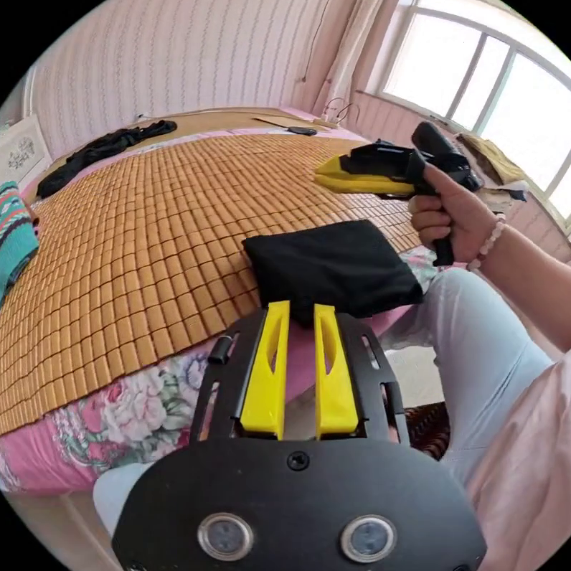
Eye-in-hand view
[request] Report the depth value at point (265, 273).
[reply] It's roughly 29.6 centimeters from the lens.
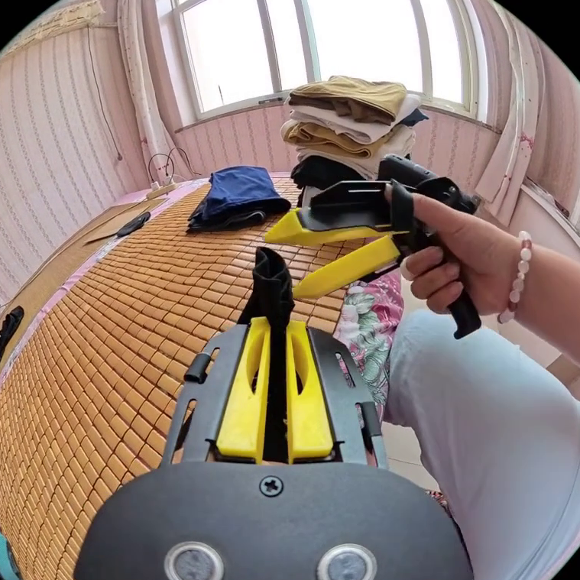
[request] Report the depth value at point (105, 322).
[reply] It's roughly 36.8 centimeters from the lens.
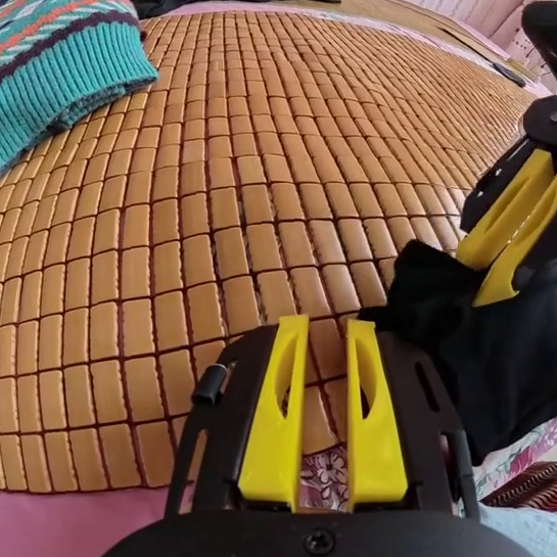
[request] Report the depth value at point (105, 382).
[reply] It's roughly 15.0 centimeters from the lens.
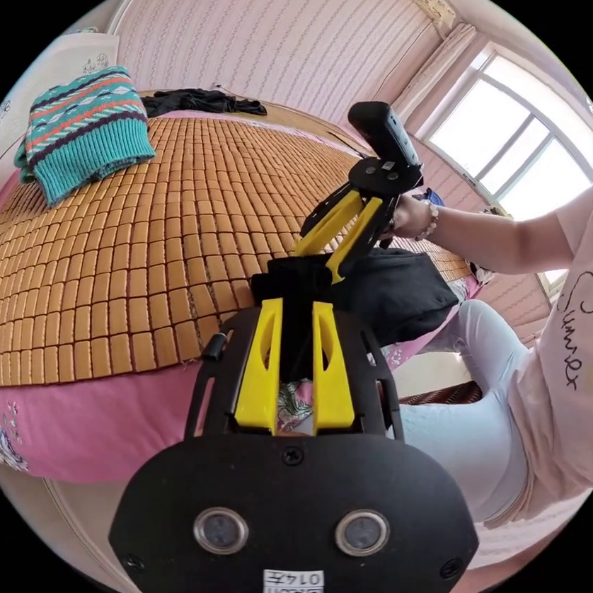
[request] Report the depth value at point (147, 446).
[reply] It's roughly 11.1 centimeters from the lens.
